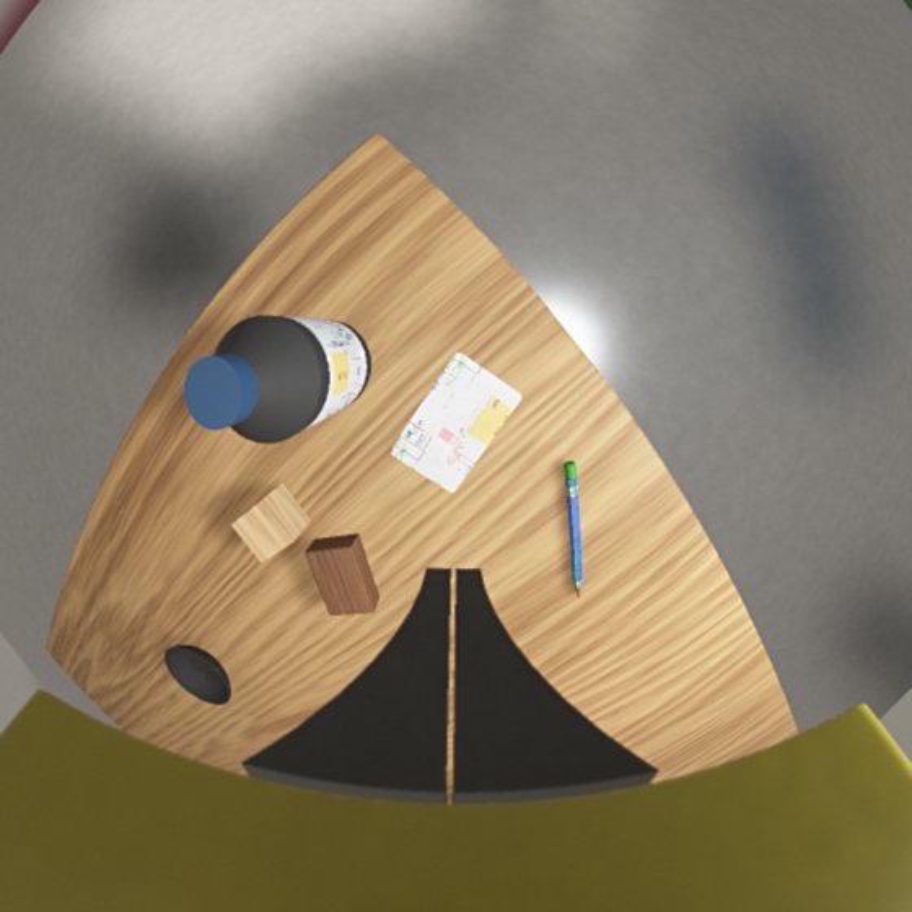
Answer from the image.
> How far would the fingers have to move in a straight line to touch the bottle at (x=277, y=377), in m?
Roughly 0.115 m.
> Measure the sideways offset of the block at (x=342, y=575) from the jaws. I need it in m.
Left 0.086 m.
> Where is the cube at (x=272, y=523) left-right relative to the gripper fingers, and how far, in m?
Left 0.131 m.
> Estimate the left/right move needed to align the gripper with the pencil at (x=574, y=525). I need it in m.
Right 0.087 m.
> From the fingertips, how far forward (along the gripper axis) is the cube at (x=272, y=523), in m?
Roughly 0.151 m.
